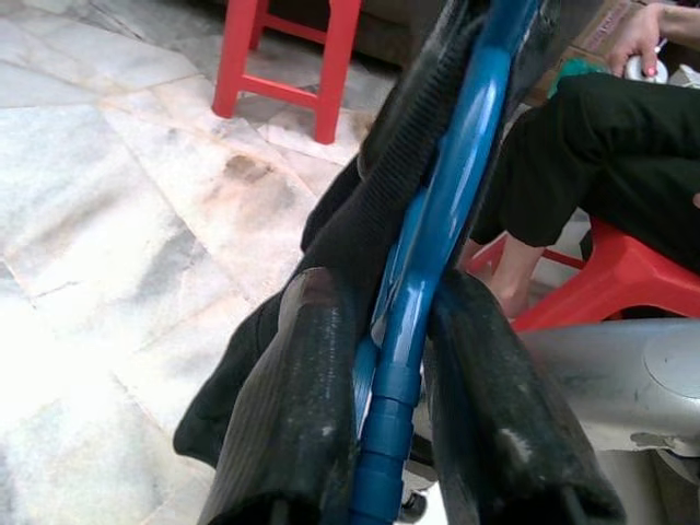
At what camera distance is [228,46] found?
106.1 cm

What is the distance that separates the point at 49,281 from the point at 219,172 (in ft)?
1.440

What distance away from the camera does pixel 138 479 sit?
2.292 ft

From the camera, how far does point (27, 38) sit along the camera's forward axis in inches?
43.91

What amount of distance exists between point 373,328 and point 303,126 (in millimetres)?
1268

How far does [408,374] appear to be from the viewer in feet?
0.274

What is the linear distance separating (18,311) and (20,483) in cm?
29.1

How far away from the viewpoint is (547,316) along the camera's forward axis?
86.0 centimetres

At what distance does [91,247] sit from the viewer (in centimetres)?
87.7

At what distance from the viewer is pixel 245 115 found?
121.9 centimetres

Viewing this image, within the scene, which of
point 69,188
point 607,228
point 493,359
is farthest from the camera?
point 69,188

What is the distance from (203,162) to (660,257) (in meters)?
0.977

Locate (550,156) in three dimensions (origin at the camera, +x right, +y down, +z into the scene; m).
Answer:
(0.307, -0.169, 0.699)

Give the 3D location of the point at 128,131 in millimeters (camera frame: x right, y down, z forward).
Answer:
(-552, -317, 1054)

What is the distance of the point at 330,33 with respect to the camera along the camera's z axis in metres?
1.059

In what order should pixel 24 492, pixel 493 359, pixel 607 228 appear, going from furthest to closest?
pixel 607 228 → pixel 24 492 → pixel 493 359

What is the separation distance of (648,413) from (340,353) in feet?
0.913

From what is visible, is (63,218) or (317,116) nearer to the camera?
(63,218)

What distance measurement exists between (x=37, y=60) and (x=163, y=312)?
0.768m

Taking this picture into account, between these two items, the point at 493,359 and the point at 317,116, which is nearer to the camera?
the point at 493,359

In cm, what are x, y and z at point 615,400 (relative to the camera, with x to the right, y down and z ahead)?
(16.5, 8.8, 28.1)

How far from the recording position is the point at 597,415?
293mm

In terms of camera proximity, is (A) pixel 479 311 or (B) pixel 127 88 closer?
(A) pixel 479 311
